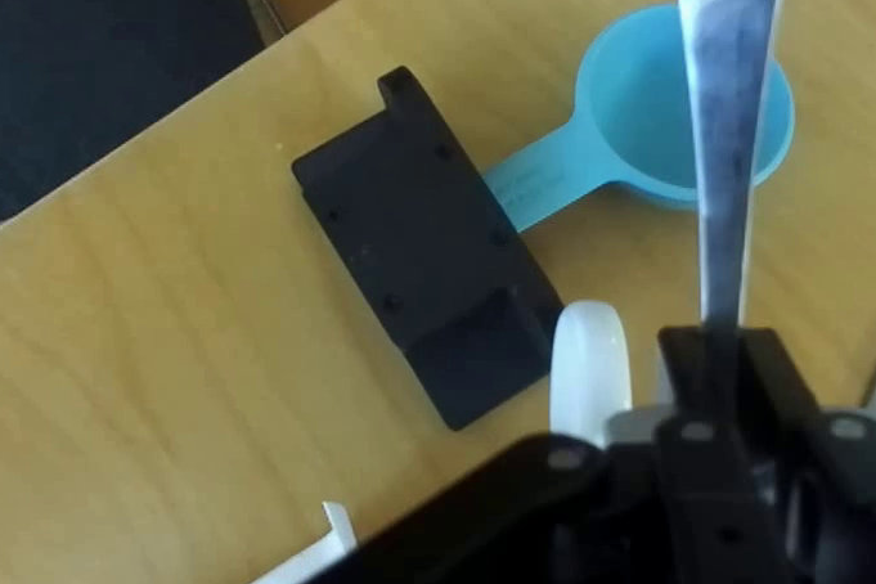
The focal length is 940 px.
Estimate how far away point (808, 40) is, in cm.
36.0
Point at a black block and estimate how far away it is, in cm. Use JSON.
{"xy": [419, 252], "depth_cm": 25.9}
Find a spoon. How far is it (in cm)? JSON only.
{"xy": [728, 58], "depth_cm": 15.9}
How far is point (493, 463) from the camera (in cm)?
12.1
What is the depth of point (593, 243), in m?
0.32
